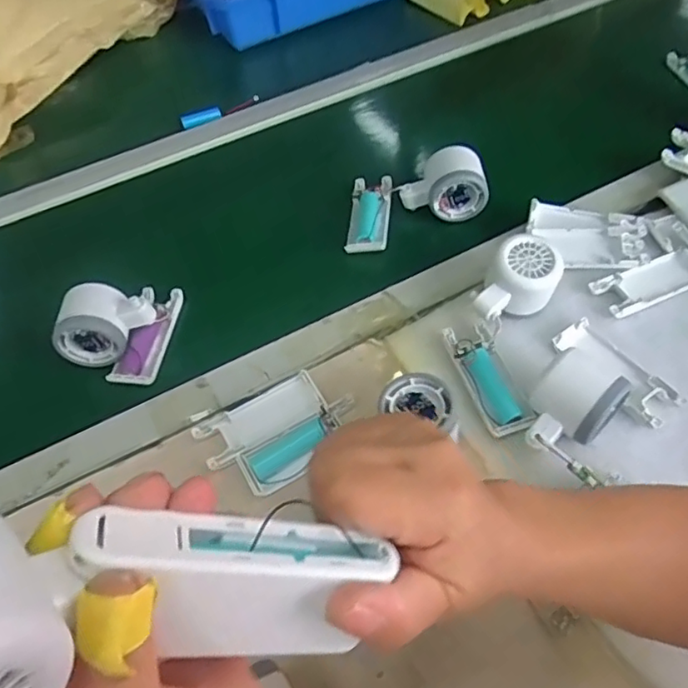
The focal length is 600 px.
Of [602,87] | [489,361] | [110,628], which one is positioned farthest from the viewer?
[602,87]

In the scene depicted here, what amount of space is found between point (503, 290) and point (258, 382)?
222 millimetres

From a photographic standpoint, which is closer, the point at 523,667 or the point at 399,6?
the point at 523,667

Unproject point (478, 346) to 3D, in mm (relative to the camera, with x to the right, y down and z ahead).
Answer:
(111, 2, 492)

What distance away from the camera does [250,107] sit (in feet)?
2.442

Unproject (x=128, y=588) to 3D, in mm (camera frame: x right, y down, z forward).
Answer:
(-56, 64, 157)

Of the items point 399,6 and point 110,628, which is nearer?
point 110,628

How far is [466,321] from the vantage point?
1.725 ft

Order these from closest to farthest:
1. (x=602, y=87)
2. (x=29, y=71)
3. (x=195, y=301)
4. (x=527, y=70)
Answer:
(x=195, y=301), (x=29, y=71), (x=602, y=87), (x=527, y=70)

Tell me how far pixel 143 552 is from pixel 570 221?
0.514 m

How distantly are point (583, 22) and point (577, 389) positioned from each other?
97.7cm

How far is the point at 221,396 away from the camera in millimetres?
509

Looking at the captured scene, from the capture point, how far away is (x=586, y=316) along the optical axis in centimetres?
51.4

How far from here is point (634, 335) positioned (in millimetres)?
504

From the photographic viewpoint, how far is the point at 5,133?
2.384 ft

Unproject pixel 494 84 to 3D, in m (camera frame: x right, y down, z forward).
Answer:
(0.302, -0.521, 1.200)

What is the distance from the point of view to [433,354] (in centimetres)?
50.9

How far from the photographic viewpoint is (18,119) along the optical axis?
74.3 centimetres

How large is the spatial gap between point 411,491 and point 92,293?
40.5cm

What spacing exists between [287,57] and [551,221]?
51.1 cm

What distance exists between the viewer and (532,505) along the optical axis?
27.7 cm

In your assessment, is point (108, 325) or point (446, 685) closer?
point (446, 685)

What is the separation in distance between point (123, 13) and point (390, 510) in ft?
2.785
